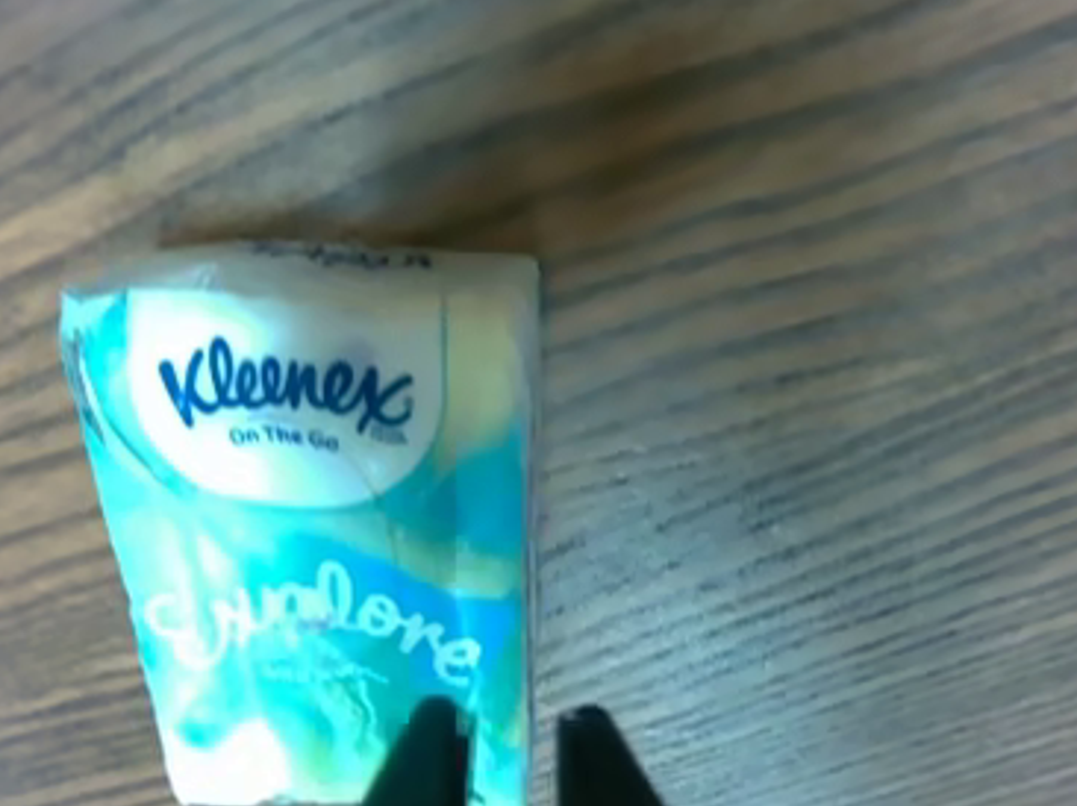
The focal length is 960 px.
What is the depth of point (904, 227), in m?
0.122
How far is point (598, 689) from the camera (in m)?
0.154
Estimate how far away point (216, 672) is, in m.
0.119
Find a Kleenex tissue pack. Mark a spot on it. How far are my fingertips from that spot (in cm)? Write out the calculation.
Where the fingertips would meet: pixel (539, 752), depth ≈ 9.5 cm
Kleenex tissue pack: pixel (304, 375), depth ≈ 10.4 cm
Ahead = object depth - fingertip depth = 10.4 - 9.5 = 0.9 cm
Right of the fingertips ≈ -2.6 cm
Down from the fingertips ≈ -3.8 cm
Distance = √(ahead² + right² + down²) = √(0.9² + (-2.6)² + (-3.8)²) = 4.7 cm
